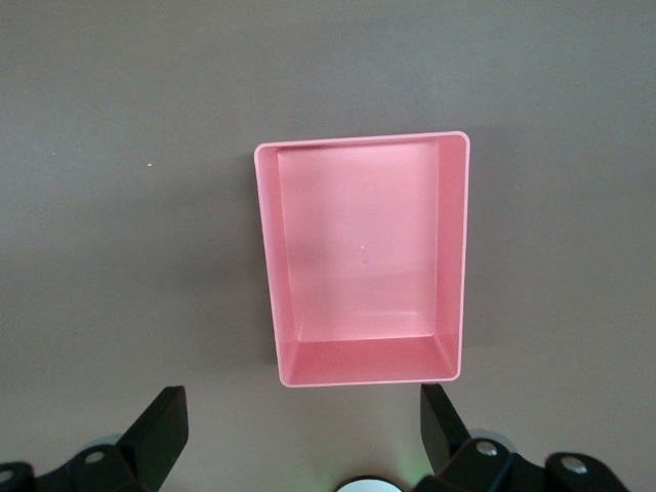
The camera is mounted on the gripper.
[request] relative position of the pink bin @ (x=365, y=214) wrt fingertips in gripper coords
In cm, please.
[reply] Right 6.4 cm; up 6.0 cm; forward 40.7 cm.
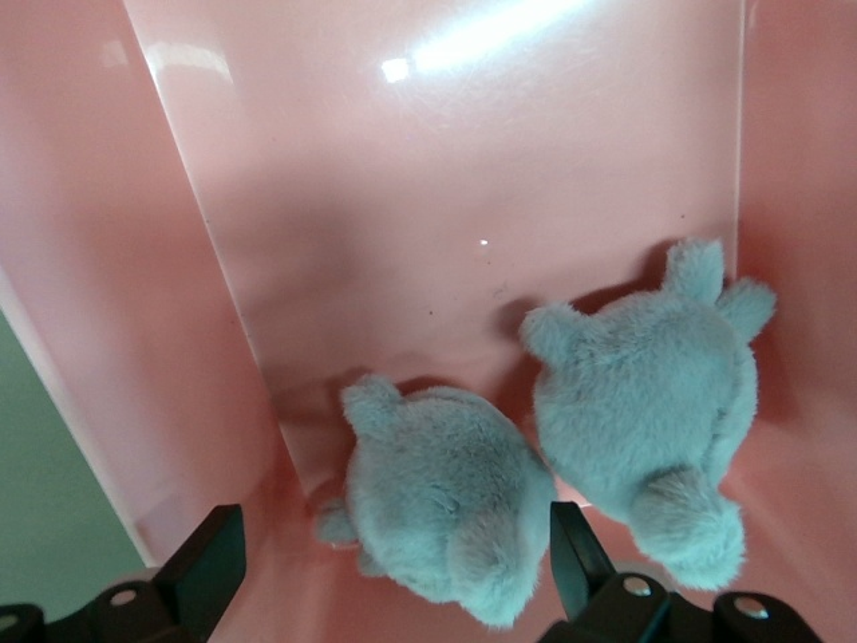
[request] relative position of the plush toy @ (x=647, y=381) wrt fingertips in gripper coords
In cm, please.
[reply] Right 8.5 cm; up 3.8 cm; forward 1.8 cm.
